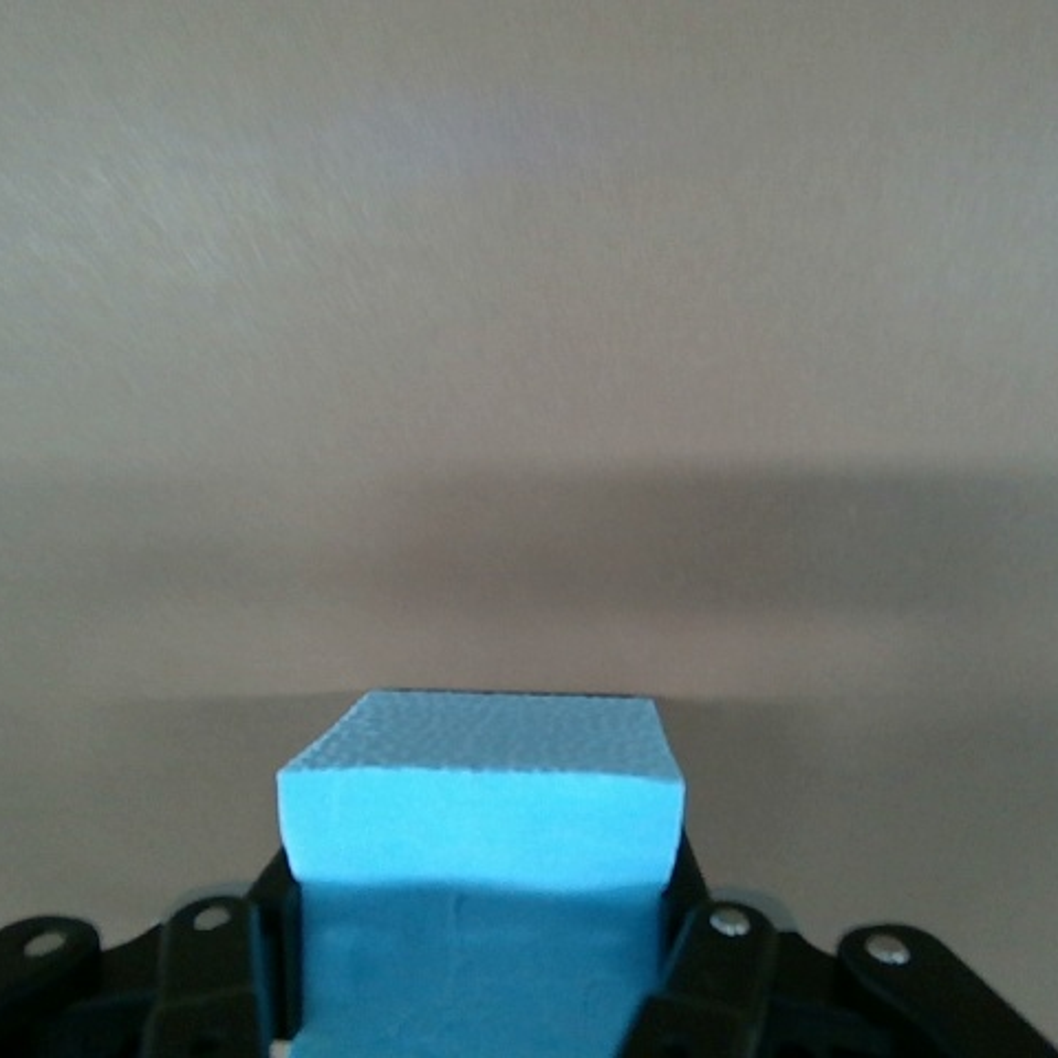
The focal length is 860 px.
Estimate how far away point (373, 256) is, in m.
0.163
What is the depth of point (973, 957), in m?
0.192
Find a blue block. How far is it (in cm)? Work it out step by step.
Location: (479, 843)
Endpoints: (294, 875), (668, 875)
Apparent size = 668 - 294 = 374 px
Actual size ≈ 5.7 cm
Depth = focal length · actual size / apparent size = 860 · 5.7 / 374 = 13.1 cm
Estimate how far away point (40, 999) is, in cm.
10.0
